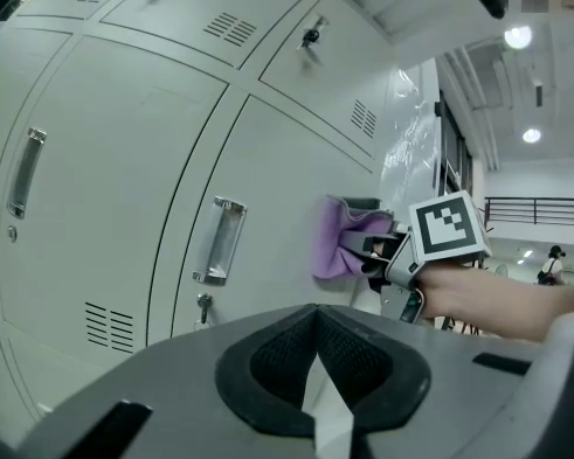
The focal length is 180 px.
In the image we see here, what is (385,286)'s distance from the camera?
0.638 feet

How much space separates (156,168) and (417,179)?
730mm

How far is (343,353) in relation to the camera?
2.91 inches

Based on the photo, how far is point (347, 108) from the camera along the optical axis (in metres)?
0.28

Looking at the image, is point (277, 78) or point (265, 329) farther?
point (277, 78)

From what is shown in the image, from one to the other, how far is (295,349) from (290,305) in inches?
7.56

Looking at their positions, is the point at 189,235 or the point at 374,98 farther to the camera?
the point at 374,98

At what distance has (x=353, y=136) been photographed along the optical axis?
28.8 centimetres

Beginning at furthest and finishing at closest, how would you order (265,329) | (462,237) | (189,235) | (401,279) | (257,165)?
(257,165) > (189,235) > (401,279) > (462,237) > (265,329)

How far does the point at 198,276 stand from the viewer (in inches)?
8.13

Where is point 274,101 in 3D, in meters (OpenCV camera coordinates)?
(-0.023, -0.185, 0.221)

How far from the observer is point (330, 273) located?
10.58 inches

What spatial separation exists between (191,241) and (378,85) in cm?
49.5

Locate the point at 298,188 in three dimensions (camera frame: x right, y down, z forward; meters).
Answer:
(0.016, -0.060, 0.252)

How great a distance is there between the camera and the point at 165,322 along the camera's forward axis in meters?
0.19

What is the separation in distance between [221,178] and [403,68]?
1690 millimetres

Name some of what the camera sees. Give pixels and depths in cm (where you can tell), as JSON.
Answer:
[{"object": "person", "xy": [550, 266]}, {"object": "door", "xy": [274, 168], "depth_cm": 23.4}, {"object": "purple cloth", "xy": [333, 237], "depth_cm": 27.0}]

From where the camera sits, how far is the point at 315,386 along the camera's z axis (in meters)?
0.31
